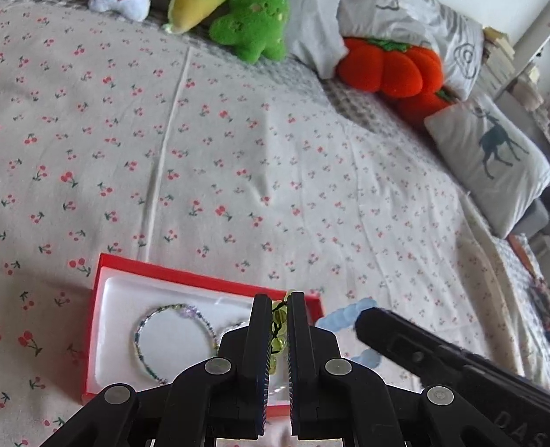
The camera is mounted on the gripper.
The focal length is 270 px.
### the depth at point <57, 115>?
approx. 28.2 centimeters

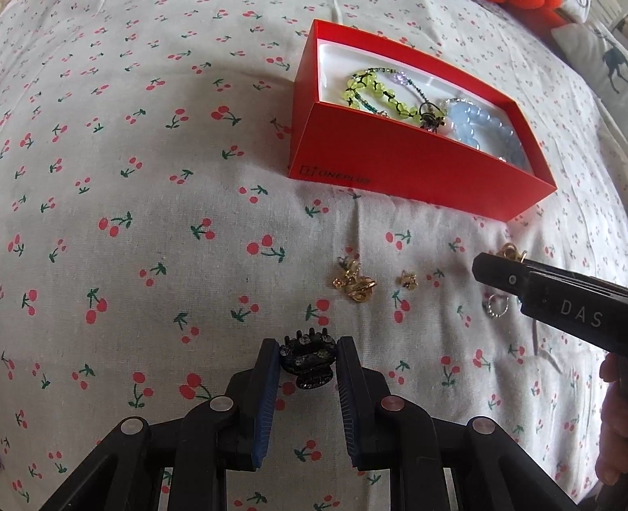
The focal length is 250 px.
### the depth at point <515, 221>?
approx. 20.4 centimeters

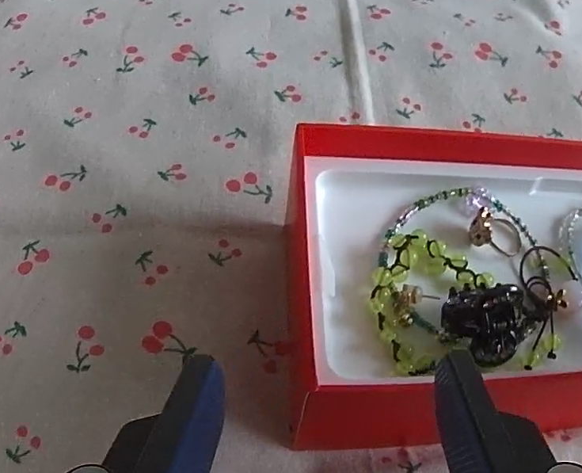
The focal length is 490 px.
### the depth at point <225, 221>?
approx. 23.1 centimeters

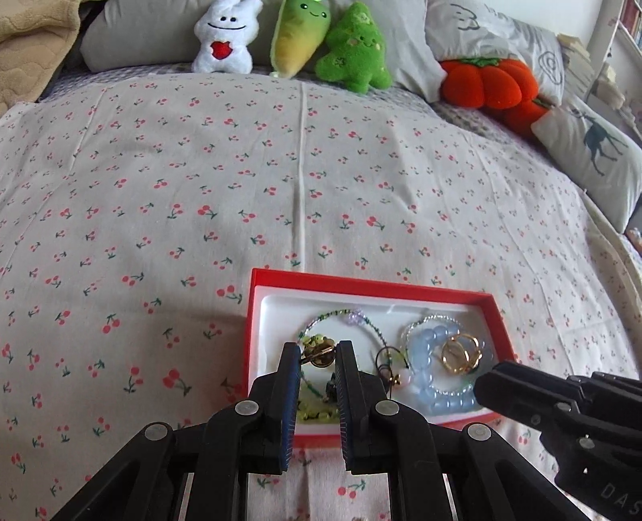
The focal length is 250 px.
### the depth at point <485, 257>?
approx. 29.9 centimeters

